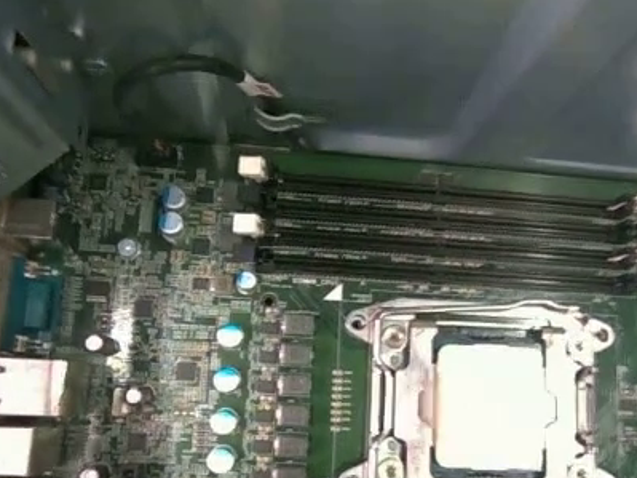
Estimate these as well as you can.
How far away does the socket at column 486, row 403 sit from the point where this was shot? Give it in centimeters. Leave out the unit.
21.7
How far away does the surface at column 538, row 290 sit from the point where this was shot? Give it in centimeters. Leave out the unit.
23.5
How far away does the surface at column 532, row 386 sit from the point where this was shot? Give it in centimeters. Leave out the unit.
22.0
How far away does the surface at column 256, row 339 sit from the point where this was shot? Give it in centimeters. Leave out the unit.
22.7
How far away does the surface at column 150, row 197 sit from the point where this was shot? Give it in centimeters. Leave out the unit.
23.7
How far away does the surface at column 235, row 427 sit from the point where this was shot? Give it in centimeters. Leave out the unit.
21.3
